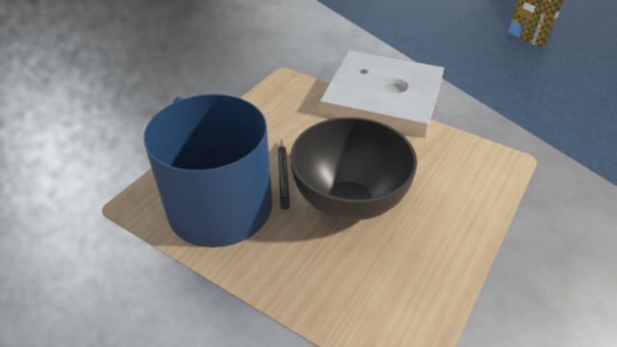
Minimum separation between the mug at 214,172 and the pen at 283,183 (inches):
0.3
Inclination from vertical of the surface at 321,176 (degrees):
48
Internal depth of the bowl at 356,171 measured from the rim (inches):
2.1
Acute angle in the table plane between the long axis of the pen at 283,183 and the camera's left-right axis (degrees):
86
